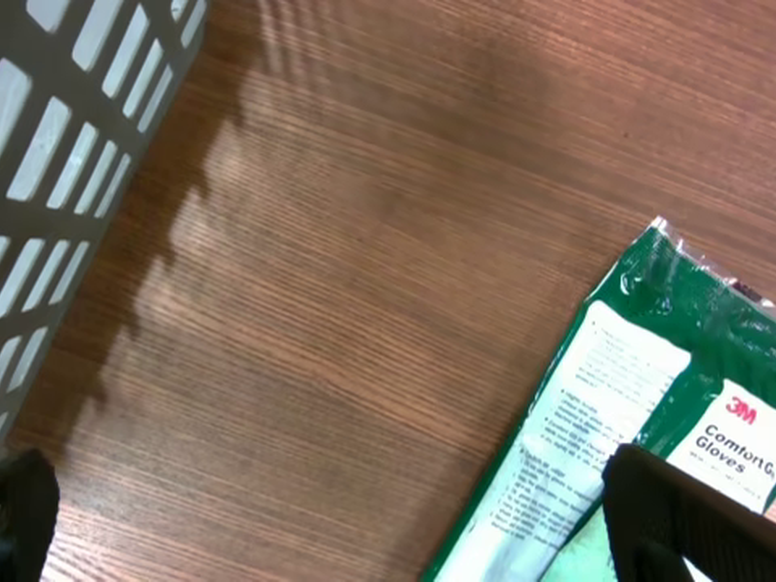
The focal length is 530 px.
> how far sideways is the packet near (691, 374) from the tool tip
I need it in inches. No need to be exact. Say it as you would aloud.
right seven inches
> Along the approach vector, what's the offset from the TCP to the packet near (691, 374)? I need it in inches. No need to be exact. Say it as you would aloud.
five inches
